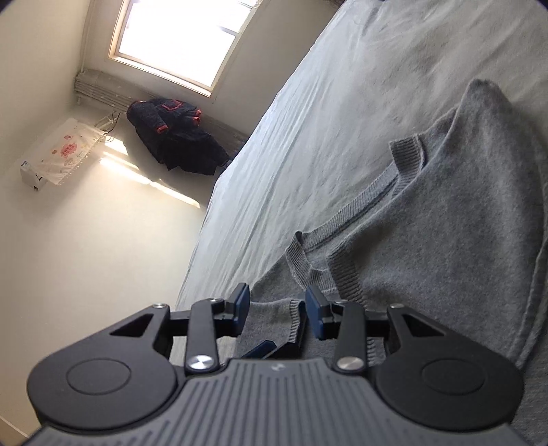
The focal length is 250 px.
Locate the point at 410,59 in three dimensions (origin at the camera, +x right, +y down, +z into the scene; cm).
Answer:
(16.3, -20.4, 22.7)

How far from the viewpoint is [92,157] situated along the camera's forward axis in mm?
1946

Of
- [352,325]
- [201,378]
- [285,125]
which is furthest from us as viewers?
[285,125]

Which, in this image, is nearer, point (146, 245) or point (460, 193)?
point (460, 193)

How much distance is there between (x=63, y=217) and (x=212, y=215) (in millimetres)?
1376

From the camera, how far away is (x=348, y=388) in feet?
0.159

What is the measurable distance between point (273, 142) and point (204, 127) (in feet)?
6.412

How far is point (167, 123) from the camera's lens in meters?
2.086

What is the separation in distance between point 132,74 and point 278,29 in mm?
1585

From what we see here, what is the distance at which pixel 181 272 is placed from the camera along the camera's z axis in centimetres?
189.0

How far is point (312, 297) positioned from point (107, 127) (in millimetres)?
2959

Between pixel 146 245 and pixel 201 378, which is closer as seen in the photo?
pixel 201 378

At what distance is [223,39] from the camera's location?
6.079ft

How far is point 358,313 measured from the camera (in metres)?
0.087

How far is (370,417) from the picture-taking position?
39 millimetres

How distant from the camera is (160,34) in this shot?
176.2 cm

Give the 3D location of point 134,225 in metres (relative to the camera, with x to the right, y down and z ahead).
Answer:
(-1.178, -0.017, 1.885)

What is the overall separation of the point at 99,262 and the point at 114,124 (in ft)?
5.303

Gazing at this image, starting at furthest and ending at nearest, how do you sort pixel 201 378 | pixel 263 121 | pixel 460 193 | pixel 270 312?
pixel 263 121, pixel 270 312, pixel 460 193, pixel 201 378

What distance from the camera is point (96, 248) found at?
5.225 ft

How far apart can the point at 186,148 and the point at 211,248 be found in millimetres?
1568

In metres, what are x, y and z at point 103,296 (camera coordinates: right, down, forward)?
(-1.224, 0.486, 1.448)
